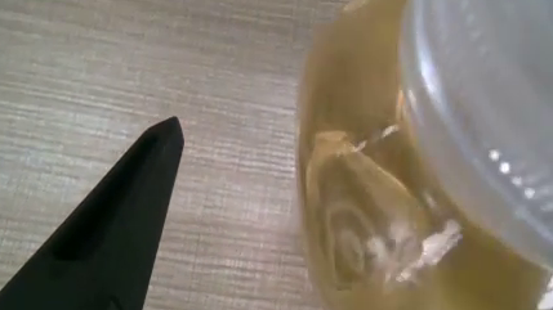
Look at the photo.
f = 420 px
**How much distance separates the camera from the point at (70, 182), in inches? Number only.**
8.0

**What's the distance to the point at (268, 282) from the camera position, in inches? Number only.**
7.4

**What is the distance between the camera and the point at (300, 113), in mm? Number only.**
206

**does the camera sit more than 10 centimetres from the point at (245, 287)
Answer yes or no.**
Yes.

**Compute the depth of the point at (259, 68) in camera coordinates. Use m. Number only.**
0.215

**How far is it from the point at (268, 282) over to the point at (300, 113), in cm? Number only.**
8.0

